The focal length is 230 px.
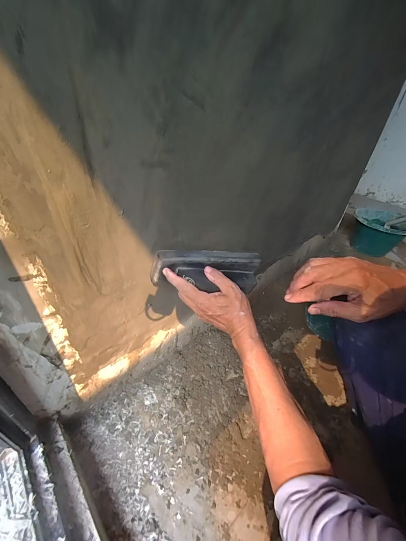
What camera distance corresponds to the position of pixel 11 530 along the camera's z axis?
32.1 centimetres

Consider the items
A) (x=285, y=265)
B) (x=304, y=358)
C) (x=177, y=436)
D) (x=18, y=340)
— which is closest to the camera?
(x=18, y=340)

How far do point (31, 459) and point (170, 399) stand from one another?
0.285 m

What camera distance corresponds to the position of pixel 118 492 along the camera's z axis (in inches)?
17.60

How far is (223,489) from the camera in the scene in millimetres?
458

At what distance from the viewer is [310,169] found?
0.692 meters

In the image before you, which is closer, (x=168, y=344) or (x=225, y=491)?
(x=225, y=491)

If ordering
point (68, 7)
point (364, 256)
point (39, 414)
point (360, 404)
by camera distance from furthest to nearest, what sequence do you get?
point (364, 256)
point (39, 414)
point (360, 404)
point (68, 7)

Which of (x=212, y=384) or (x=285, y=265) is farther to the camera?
(x=285, y=265)

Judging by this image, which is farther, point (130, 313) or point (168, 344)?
point (168, 344)

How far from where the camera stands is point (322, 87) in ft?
1.789

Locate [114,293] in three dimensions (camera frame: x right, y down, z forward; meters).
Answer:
(-0.160, 0.042, 0.416)

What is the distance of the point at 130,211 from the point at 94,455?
1.688 ft

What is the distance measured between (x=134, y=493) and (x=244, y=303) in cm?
43.2

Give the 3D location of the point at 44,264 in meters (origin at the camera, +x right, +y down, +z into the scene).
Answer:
(-0.211, -0.008, 0.309)

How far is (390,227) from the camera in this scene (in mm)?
1140

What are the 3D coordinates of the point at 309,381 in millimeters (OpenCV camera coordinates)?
(297, 310, 648)

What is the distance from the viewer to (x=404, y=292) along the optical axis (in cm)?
28.1

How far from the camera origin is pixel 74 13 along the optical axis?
21.1cm

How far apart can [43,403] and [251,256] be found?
0.472 metres

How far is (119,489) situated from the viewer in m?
0.450

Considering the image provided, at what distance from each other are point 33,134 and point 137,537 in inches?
24.74

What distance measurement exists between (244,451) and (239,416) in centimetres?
7.0
